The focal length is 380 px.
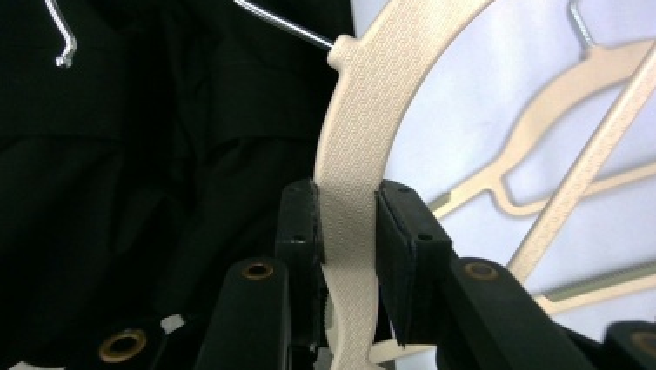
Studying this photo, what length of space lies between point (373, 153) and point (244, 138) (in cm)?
21.0

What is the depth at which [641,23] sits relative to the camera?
214mm

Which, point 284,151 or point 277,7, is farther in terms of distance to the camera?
point 277,7

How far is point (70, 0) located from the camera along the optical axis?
268 millimetres

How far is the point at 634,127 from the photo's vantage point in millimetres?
213

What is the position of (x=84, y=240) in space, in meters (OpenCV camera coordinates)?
(-0.171, 0.039, 0.257)

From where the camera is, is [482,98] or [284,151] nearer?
[482,98]

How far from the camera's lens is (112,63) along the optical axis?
0.894 ft

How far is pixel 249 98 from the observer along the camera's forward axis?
0.285 meters

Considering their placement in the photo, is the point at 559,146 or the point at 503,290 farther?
the point at 559,146

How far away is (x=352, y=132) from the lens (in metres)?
0.084

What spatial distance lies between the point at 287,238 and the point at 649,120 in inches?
9.28

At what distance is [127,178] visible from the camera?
0.276m

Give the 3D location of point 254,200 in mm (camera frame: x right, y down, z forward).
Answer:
(-56, 12, 290)

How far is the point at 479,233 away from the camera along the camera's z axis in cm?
23.3

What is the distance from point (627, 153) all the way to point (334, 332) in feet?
0.682

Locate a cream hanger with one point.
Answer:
(354, 195)

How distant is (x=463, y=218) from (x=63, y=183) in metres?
0.260
